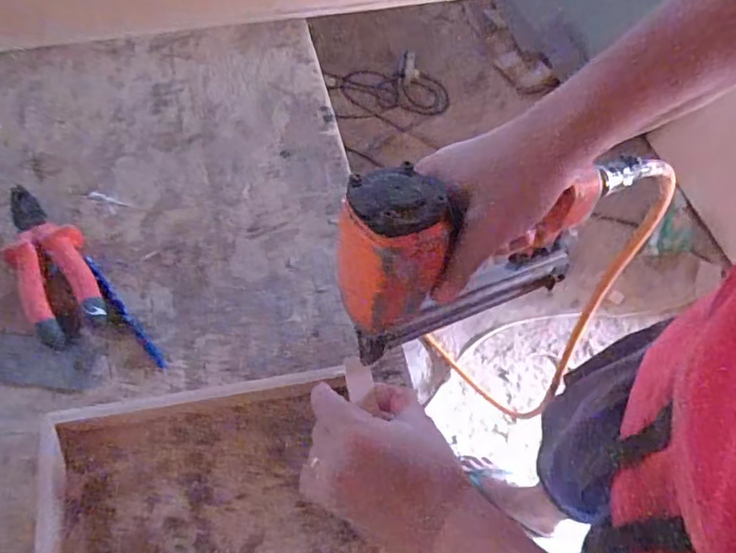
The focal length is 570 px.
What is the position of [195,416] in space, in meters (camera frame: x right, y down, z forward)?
(-0.139, 0.113, 0.462)

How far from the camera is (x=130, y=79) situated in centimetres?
64.3

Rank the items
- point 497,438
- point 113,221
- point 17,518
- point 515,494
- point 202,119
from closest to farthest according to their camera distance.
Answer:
1. point 17,518
2. point 113,221
3. point 202,119
4. point 515,494
5. point 497,438

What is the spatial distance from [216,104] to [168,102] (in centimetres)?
5.2

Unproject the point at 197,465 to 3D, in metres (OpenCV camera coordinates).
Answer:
(-0.133, 0.147, 0.447)

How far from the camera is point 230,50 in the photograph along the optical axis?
2.213 feet

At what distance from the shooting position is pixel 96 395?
46.6 cm

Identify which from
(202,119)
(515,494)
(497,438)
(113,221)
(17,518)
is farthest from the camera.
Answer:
(497,438)

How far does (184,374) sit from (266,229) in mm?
161

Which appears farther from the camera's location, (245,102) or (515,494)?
(515,494)

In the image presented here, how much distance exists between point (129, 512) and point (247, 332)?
165 millimetres

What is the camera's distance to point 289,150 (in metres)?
0.610

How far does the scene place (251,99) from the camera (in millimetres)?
641

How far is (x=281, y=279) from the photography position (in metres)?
0.536

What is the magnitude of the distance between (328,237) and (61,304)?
0.802 feet

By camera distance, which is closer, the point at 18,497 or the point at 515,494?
the point at 18,497

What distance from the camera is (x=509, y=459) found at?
48.87 inches

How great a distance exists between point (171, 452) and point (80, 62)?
460 millimetres

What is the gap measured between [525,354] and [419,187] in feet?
3.684

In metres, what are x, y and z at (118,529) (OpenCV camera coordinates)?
(-0.183, 0.185, 0.420)

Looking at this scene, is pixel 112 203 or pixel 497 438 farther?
pixel 497 438

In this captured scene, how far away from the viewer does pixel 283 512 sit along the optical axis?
438mm

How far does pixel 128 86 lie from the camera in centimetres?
63.9
